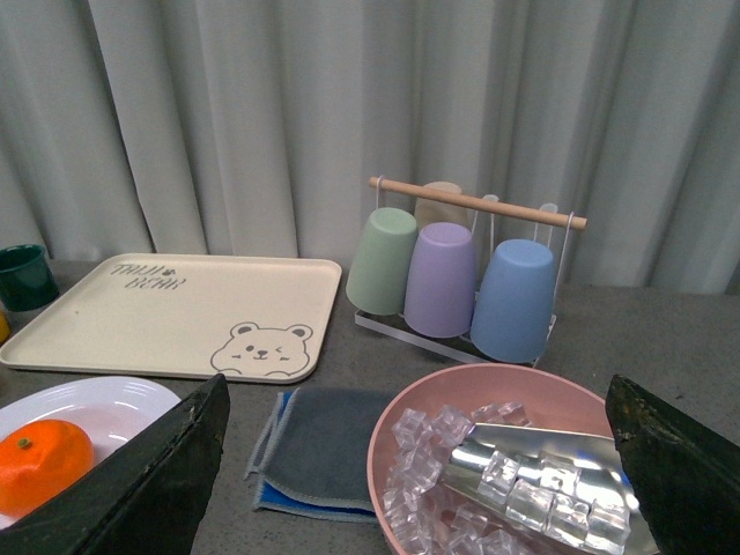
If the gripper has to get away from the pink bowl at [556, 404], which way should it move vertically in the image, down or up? Up
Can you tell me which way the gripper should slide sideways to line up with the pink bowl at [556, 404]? Right
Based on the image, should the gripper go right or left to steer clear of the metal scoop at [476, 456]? Left
